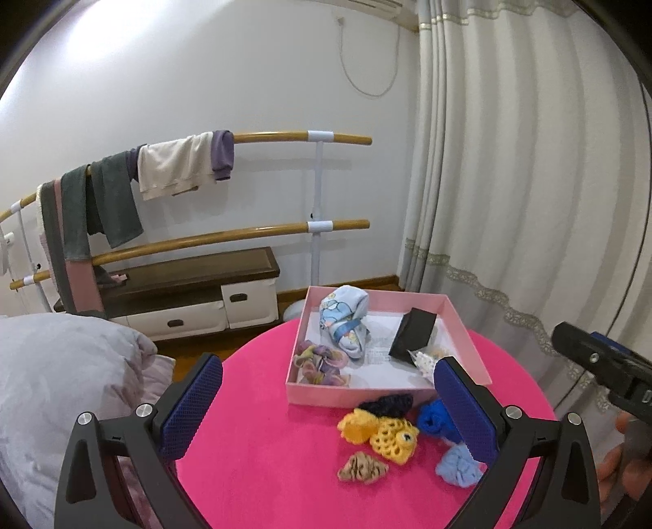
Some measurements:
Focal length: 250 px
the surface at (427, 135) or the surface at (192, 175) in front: the surface at (192, 175)
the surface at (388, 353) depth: 0.40 metres
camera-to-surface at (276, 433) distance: 0.27 metres
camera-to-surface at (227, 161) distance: 0.93 metres
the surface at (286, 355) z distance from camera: 0.40 metres
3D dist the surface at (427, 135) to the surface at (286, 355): 1.51 metres
